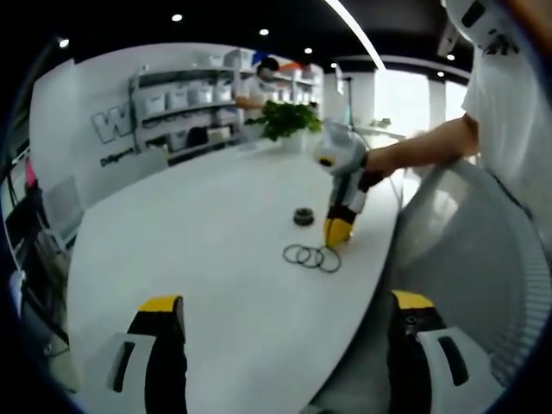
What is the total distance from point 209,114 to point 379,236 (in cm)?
309.9

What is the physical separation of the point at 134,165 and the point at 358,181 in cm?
132.0

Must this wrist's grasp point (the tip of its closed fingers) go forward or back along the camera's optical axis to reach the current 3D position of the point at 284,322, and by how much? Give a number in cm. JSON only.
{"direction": "forward", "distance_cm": 7.5}

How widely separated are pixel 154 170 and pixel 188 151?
1102 millimetres

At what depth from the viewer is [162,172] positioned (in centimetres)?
89.5

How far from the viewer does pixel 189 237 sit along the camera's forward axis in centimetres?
34.8

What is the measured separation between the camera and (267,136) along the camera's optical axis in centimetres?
94.6

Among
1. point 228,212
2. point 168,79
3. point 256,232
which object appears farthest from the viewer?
point 168,79

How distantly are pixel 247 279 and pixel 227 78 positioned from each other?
3.203 metres

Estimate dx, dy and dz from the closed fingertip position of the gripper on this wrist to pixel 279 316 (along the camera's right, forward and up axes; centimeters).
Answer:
(-0.7, 8.3, -7.0)

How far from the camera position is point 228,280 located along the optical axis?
251 mm

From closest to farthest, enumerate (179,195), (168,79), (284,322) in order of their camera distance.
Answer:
1. (284,322)
2. (179,195)
3. (168,79)

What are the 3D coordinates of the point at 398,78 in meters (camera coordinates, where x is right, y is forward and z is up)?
(3.140, 3.206, 3.602)

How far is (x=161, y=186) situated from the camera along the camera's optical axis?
2.206 feet

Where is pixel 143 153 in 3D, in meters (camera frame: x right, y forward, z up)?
(-0.957, 0.956, 0.396)

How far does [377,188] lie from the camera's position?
0.507 meters

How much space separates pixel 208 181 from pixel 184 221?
28.1cm

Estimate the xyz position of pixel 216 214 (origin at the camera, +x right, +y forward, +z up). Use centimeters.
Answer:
(-16.0, 42.6, -0.8)

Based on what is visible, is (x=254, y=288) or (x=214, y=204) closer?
(x=254, y=288)

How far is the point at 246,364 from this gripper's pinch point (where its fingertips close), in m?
0.117

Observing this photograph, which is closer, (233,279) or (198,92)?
(233,279)

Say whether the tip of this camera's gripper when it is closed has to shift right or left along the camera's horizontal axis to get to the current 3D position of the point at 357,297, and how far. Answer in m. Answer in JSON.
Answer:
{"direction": "right", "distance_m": 0.097}

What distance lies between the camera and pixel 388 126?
3.413 m

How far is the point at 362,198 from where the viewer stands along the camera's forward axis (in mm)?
255

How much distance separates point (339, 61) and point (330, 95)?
1.299 metres

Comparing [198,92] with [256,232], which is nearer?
[256,232]

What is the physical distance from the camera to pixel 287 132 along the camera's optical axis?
2.954 feet
